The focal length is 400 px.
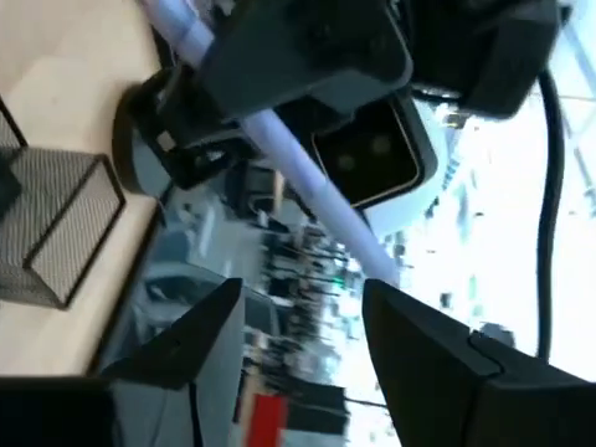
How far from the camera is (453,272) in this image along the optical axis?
166.12 inches

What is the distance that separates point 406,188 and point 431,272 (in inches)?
177.75

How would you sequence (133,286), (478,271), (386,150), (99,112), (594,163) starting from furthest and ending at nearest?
(478,271) > (594,163) > (133,286) > (99,112) > (386,150)

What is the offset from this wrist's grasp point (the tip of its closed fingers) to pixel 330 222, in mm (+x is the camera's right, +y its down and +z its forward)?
(10, -19, 23)

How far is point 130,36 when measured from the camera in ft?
1.553

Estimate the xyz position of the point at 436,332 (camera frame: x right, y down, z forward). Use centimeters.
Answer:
(2.5, 2.0, 7.5)

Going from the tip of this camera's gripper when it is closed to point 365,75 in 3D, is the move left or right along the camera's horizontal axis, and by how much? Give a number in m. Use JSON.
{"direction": "right", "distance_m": 0.021}

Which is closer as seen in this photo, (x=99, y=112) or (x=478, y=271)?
(x=99, y=112)

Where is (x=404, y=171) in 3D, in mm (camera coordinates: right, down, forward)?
(48, -24, 190)

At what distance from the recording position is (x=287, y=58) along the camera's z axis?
0.118 meters

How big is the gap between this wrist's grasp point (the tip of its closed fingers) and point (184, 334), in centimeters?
4.5

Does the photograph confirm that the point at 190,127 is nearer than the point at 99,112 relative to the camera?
Yes

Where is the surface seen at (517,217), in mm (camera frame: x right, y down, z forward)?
(1971, -50, 3804)

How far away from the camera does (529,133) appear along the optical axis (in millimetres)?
3879

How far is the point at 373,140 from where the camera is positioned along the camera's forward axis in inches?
7.60

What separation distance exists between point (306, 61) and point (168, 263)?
1550mm

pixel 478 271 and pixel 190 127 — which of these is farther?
pixel 478 271

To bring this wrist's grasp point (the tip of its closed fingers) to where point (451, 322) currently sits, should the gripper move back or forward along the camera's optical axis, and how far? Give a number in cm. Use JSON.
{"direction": "back", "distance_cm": 3.0}

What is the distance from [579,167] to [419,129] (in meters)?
3.775

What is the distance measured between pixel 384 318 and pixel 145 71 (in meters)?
0.536

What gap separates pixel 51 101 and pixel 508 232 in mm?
4091

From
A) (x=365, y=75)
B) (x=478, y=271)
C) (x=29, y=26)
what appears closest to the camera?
(x=365, y=75)

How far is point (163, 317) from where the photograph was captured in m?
1.788

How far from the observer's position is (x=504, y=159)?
406.8 centimetres

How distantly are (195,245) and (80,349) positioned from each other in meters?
1.130

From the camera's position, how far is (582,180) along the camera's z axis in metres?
3.244

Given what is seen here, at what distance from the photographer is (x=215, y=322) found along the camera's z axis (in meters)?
0.076
